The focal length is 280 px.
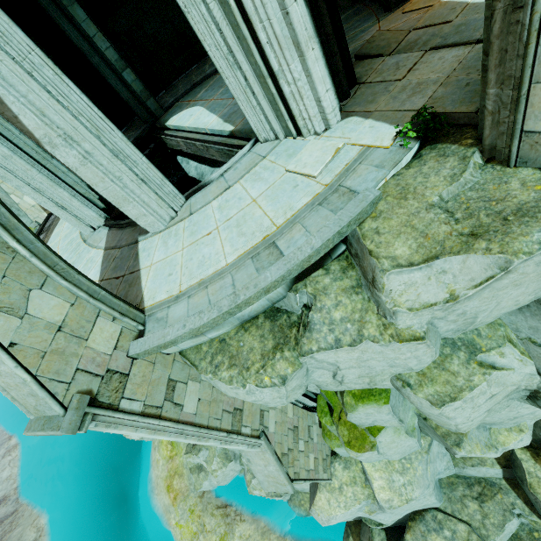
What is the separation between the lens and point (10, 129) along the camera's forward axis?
6755 mm

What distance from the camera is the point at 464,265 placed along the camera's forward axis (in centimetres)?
300

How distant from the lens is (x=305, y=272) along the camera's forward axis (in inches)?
170

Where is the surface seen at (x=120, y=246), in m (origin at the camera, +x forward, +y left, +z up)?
(6.97, 3.73, 0.59)

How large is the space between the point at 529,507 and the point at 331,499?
5.97 meters

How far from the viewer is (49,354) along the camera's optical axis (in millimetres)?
3534

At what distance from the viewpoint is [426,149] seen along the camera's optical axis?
3.98 meters

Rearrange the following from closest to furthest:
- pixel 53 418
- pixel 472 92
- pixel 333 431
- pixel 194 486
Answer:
pixel 53 418 < pixel 472 92 < pixel 333 431 < pixel 194 486

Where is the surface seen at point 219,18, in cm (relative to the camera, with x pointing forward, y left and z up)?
(435, 79, 390)

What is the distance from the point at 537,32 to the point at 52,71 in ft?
20.0

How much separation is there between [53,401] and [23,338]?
0.84 meters

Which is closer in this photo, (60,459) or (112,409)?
(112,409)

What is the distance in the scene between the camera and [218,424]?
5.88 metres

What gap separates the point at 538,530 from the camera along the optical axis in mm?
8339

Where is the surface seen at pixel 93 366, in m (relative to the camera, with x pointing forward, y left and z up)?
(3.97, 2.51, -1.35)

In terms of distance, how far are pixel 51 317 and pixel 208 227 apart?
2.85 metres

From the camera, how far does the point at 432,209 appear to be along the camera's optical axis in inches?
133

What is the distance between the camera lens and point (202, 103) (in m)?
10.3

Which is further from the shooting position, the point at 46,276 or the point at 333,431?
the point at 333,431

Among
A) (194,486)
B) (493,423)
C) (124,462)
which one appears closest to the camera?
(493,423)

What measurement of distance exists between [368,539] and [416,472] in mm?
3742

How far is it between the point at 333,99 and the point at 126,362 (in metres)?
5.63

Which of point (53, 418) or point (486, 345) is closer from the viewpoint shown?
point (53, 418)
